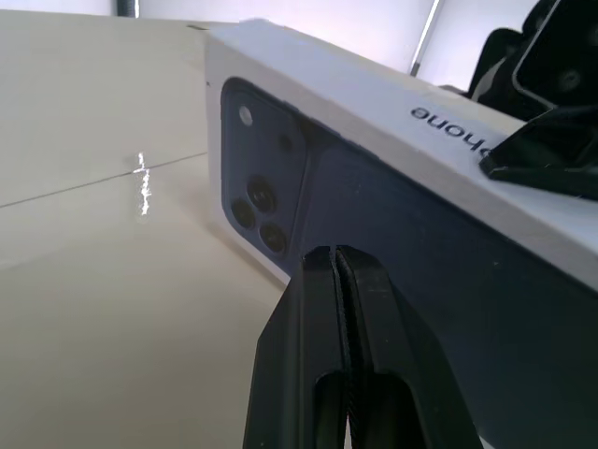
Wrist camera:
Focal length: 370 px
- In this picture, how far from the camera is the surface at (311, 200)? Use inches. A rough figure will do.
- Approximately 5 inches.
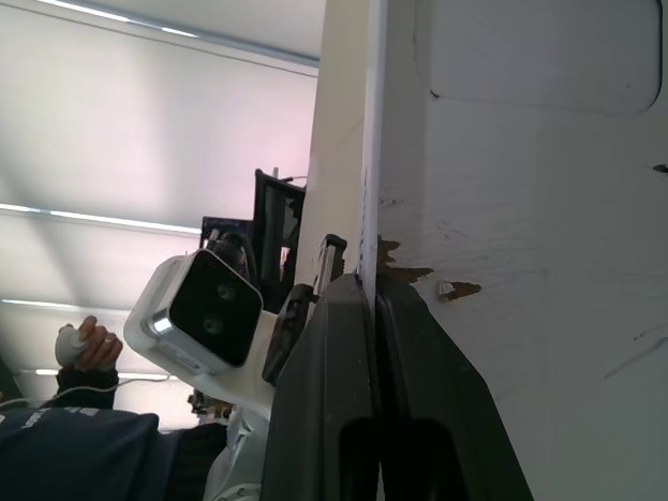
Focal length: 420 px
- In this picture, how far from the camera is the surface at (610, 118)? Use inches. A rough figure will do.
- Approximately 5 inches.
